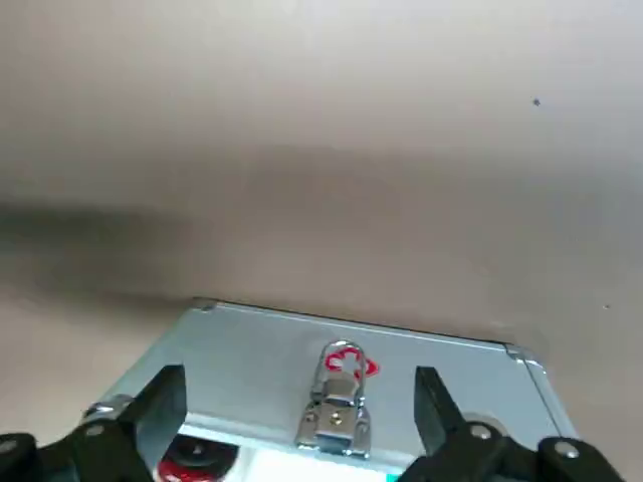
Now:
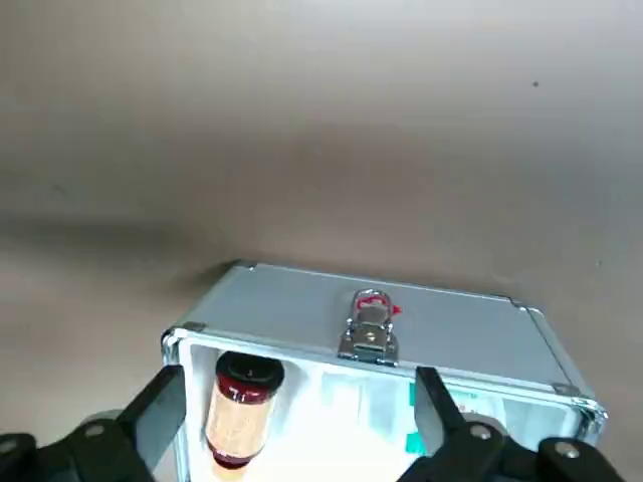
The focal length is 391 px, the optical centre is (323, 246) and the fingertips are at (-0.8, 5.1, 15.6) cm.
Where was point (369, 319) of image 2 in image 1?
[336, 391]
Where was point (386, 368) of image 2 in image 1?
[355, 461]
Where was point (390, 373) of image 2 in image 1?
[360, 467]
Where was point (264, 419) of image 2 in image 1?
out of view
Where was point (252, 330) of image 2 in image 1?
[199, 405]
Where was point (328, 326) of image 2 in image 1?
[288, 393]
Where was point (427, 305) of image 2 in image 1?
[409, 359]
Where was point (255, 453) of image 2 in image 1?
out of view
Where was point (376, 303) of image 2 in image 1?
[348, 360]
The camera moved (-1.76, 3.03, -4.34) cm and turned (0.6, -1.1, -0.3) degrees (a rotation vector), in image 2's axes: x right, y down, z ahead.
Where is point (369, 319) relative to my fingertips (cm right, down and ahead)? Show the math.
In image 1: (336, 391)
Lens distortion: small
Corrected for the turn = (336, 391) rotated by (-0.6, 1.1, 0.3) degrees = (343, 396)
Parallax in y = 396 - 319 = 77 px
Pixels from centre = 396 - 246 = 150 px
Depth = (focal length * move down - pixels from centre * move ahead) / parallax = (391 * 3.03 - 150 * (-4.34)) / 77 = (1184.73 - (-651)) / 77 = 1835.73 / 77 = 23.8 cm
Right of the camera = (x - centre x) * depth / focal length = (369 - 323) * 23.8 / 391 = 2.8 cm
Down from the camera = (y - centre y) * depth / focal length = (319 - 246) * 23.8 / 391 = 4.4 cm
Offset = (right, down, depth) - fingertips = (2.8, 4.4, 23.8) - (-0.8, 5.1, 15.6) = (3.6, -0.7, 8.2) cm
Is that point where the fingertips would close? no
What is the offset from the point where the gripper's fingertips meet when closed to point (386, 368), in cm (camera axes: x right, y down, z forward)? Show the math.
In image 1: (355, 461)
Lens distortion: small
Corrected for the turn = (355, 461) rotated by (-0.6, 1.1, 0.3) degrees = (362, 467)
Parallax in y = 467 - 368 = 99 px
Pixels from centre = 467 - 246 = 221 px
Depth = (focal length * move down - pixels from centre * move ahead) / parallax = (391 * 3.03 - 221 * (-4.34)) / 99 = (1184.73 - (-959.14)) / 99 = 2143.87 / 99 = 21.7 cm
Right of the camera = (x - centre x) * depth / focal length = (386 - 323) * 21.7 / 391 = 3.5 cm
Down from the camera = (y - centre y) * depth / focal length = (368 - 246) * 21.7 / 391 = 6.8 cm
Offset = (right, down, depth) - fingertips = (3.5, 6.8, 21.7) - (-0.8, 5.1, 15.6) = (4.3, 1.7, 6.1) cm
Is that point where the fingertips would close? no
